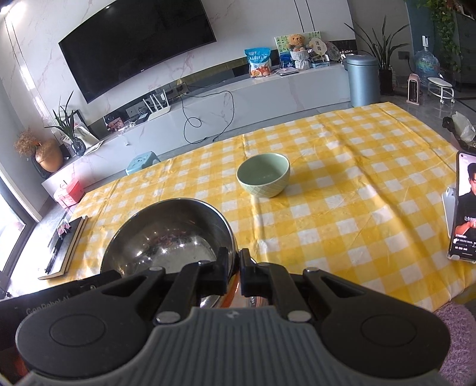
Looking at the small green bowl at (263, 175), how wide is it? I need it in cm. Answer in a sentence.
That'd be about 9.8 centimeters.

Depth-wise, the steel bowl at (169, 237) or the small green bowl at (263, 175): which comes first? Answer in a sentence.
The steel bowl is closer to the camera.

